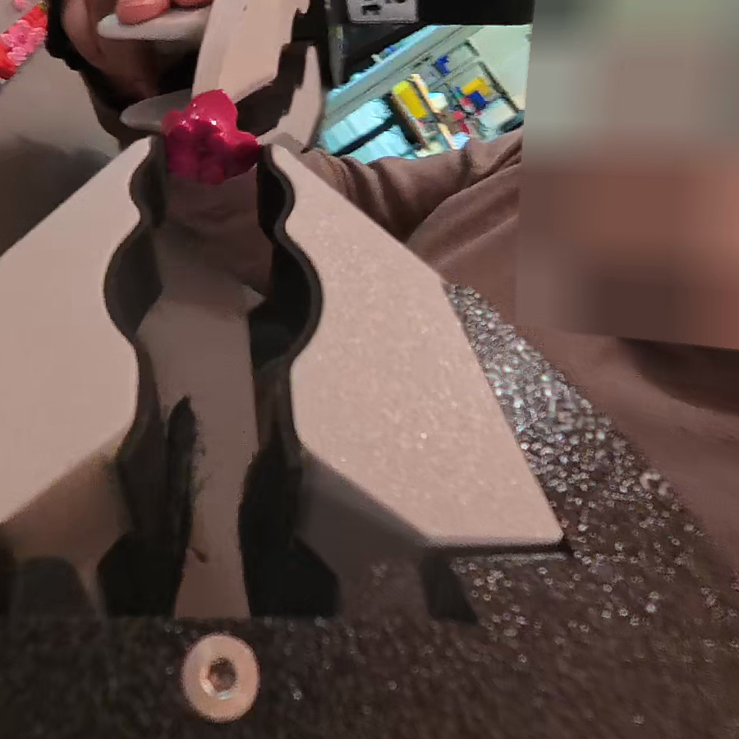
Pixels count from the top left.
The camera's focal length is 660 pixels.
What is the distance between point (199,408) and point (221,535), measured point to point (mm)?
56 mm.
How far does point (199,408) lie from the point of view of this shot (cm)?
30.9 cm.
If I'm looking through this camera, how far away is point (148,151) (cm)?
11.2 cm.
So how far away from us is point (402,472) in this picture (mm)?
76 mm.
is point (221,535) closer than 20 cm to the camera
No.
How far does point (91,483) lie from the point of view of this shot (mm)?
67 mm.
